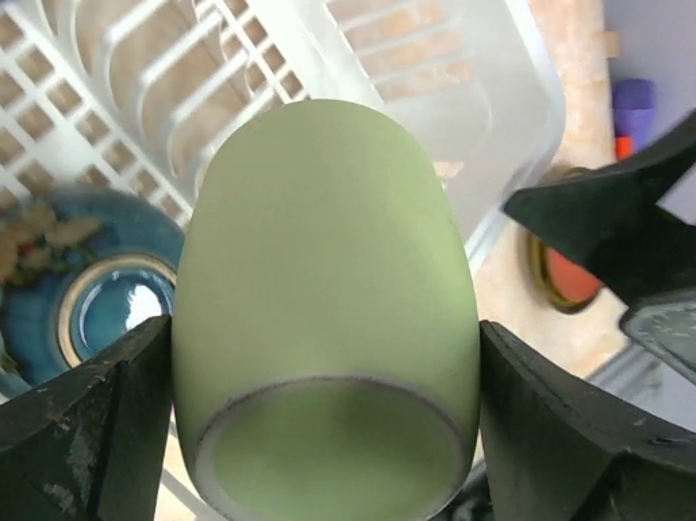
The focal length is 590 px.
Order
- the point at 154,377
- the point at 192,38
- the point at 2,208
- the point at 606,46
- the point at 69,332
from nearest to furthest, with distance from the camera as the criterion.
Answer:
the point at 154,377
the point at 69,332
the point at 2,208
the point at 192,38
the point at 606,46

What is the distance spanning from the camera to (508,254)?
0.56 m

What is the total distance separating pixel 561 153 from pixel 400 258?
1.783 ft

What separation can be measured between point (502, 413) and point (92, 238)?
0.662ft

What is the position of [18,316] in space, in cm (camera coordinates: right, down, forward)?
(-14.0, 2.4, 24.0)

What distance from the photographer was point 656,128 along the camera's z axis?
70.0cm

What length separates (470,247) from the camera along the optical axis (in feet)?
1.00

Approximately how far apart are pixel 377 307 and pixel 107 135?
253 millimetres

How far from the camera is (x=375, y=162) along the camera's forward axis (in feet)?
0.47

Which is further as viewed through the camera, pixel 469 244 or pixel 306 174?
pixel 469 244

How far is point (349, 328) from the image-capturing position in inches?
4.20

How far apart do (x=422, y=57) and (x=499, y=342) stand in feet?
0.89

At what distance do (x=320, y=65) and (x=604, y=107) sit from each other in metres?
0.40

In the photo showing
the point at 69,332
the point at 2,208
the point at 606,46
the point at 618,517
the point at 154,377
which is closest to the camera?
the point at 618,517

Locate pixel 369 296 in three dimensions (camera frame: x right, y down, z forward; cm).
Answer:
(0.4, 0.7, 11.2)

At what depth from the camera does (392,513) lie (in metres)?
0.12

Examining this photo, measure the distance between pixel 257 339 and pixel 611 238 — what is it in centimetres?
25.5

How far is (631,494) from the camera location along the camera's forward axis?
0.232ft

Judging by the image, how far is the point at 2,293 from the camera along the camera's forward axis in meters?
0.24

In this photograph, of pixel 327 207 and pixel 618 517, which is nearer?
pixel 618 517

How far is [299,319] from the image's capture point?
0.11 m

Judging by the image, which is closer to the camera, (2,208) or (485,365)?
(485,365)

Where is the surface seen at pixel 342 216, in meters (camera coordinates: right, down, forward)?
(-0.001, -0.009, 0.124)
